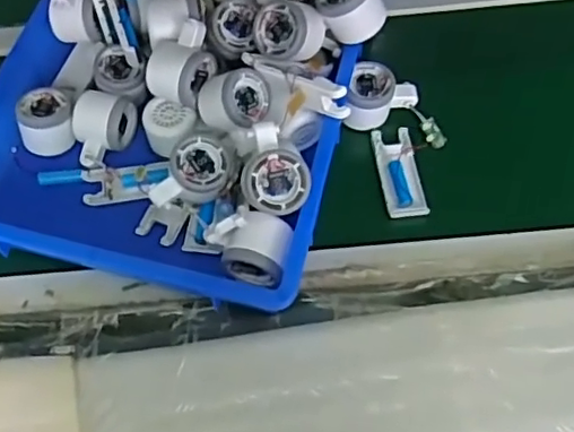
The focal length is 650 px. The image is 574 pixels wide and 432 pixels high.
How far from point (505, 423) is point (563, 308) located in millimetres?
121

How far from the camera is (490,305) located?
61.5cm

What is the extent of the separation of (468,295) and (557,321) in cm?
7.8

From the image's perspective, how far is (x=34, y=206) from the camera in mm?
654

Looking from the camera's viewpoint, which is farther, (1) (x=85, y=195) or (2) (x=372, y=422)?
(1) (x=85, y=195)

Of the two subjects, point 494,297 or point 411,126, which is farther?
point 411,126

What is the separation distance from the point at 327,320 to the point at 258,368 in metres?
0.080

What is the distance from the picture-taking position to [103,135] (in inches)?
26.24

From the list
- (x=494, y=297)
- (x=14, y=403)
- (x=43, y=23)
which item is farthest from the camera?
(x=43, y=23)

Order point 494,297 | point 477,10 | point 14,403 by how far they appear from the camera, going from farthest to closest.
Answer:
point 477,10 → point 494,297 → point 14,403

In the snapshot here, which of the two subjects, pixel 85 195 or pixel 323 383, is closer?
pixel 323 383

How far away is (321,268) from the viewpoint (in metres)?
0.641

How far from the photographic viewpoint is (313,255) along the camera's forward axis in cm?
64.7

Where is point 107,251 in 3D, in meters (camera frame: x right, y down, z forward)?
(-0.179, 0.036, 0.635)

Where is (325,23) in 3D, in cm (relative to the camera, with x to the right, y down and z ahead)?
(3.9, -19.6, 65.7)

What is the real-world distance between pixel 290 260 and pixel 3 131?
0.349 metres

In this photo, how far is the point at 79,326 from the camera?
1.991 ft

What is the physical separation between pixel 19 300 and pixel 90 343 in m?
0.088

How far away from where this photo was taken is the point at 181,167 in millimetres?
604

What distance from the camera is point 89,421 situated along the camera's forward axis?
56.2 cm

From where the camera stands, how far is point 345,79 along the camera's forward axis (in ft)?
2.177

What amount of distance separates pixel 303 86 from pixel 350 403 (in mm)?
290

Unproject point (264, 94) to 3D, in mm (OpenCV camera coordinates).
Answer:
(-22, -121, 640)
